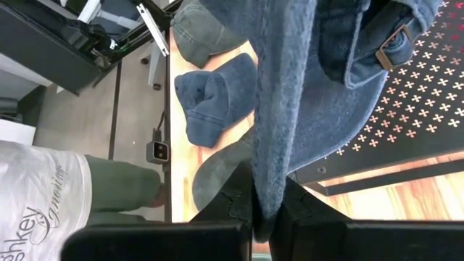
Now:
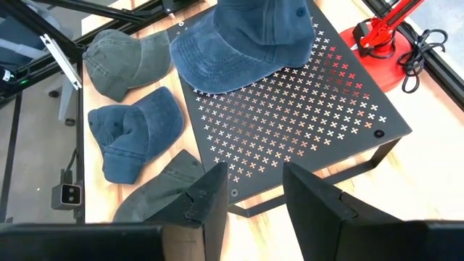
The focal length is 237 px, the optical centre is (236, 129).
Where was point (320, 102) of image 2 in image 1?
[449, 71]
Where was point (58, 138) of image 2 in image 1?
[148, 101]
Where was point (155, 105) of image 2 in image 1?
[236, 72]
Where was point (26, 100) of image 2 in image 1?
[124, 66]
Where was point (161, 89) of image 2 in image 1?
[242, 55]
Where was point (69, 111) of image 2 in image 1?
[156, 76]
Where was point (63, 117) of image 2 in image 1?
[151, 82]
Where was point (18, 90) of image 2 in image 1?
[120, 57]
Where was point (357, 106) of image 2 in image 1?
out of view
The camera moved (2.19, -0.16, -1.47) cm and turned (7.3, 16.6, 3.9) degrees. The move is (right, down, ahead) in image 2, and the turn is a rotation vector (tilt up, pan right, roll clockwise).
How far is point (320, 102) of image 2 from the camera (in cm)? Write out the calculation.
Same point in image 1: (449, 71)
Lens distortion: small
Without the rotation = (449, 71) rotated by (-7.3, -16.6, -3.9) degrees = (343, 100)
Parallax in x = 343 − 320 = 23 px
Pixels from centre = 343 − 236 = 107 px
Depth = (focal length × move right − pixels from centre × move ahead) ÷ parallax = (237 × 2.19 − 107 × (-1.47)) ÷ 23 = (519.03 − (-157.29)) ÷ 23 = 676.32 ÷ 23 = 29.4 cm
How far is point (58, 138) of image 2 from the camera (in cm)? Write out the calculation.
Same point in image 1: (148, 101)
Lens distortion: small
Without the rotation = (148, 101) rotated by (-7.3, -16.6, -3.9) degrees = (57, 139)
Parallax in x = 57 − 58 = -1 px, too small to triangulate
Estimated depth ≈ 197.0 cm
